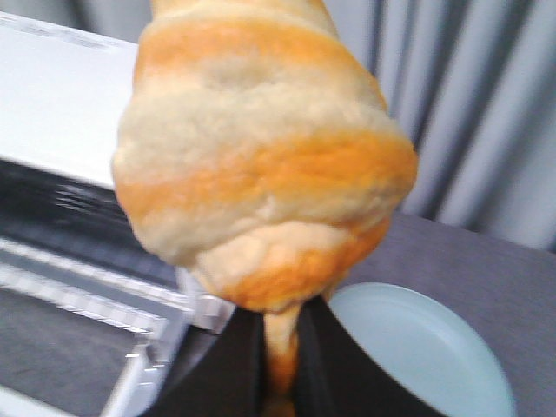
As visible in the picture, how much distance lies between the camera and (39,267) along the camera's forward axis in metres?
0.431

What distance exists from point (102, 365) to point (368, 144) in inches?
15.98

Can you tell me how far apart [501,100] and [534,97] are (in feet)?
0.105

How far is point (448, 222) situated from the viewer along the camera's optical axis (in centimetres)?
61.1

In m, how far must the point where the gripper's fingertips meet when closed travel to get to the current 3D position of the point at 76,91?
0.338

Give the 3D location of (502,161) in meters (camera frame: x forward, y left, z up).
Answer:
(0.536, -0.277, 0.048)

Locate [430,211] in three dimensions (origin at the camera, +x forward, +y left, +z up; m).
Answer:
(0.623, -0.218, -0.018)

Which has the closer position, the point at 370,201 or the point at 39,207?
the point at 370,201

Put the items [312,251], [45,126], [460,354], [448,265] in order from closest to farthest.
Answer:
[312,251]
[45,126]
[460,354]
[448,265]

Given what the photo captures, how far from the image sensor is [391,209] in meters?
0.107

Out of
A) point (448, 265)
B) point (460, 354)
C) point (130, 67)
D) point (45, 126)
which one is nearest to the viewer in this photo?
point (45, 126)

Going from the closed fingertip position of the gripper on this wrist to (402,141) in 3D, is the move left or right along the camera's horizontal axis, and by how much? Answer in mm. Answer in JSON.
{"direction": "right", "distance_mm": 29}

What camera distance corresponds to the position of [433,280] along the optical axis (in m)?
0.525

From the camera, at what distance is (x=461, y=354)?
1.468ft

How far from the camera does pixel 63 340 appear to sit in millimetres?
422

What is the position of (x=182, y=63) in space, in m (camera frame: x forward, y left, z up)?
(0.099, 0.023, 0.032)

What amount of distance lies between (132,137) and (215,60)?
0.026m

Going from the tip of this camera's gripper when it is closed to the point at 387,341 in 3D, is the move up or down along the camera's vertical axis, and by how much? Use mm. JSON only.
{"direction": "down", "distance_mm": 120}

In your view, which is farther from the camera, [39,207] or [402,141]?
[39,207]

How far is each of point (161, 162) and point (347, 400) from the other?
0.195ft

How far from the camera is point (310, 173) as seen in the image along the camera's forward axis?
0.091m

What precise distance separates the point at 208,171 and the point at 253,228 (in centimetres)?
1.5

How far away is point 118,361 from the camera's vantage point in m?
0.415

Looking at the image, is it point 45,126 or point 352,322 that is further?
point 352,322

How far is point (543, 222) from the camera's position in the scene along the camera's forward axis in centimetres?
57.0

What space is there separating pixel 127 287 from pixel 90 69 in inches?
8.35

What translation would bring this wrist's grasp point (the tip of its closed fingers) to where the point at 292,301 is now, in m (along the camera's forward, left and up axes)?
(-0.027, -0.002, 0.010)
